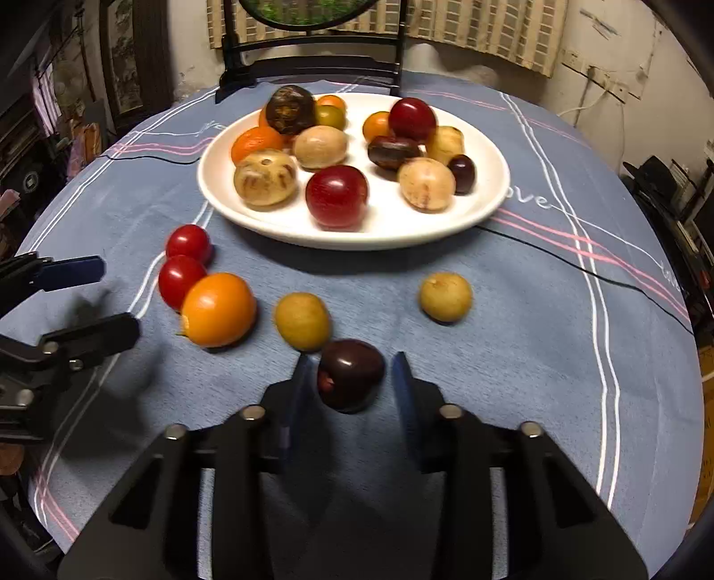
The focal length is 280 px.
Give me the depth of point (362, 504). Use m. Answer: 0.089 metres
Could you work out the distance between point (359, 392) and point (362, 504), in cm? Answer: 5.1 centimetres
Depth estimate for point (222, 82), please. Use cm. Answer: 38.0 centimetres
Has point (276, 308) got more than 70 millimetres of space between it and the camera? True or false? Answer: True
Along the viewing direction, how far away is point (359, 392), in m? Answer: 0.102 metres
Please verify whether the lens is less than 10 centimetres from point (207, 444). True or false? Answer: True
